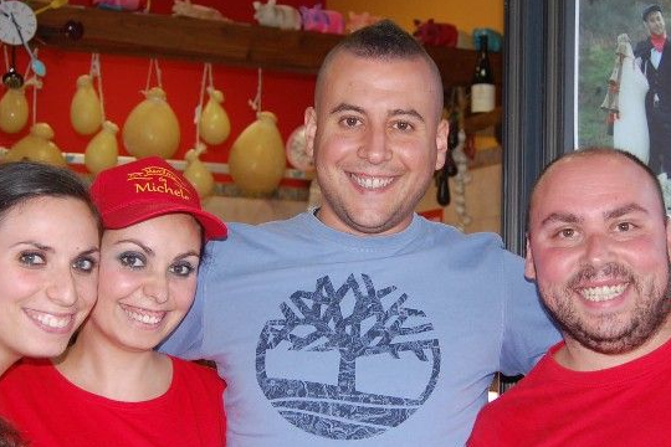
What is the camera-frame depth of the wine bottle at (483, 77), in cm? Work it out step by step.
Edge pixels: (482, 31), (482, 114)
Actual size parallel to the image plane ≈ 43.7 cm
Apparent size = 114 − 31 = 83 px
Focal length ≈ 1050 px
Distance from the camera = focal length × actual size / apparent size = 1050 × 43.7 / 83 = 552.8 cm
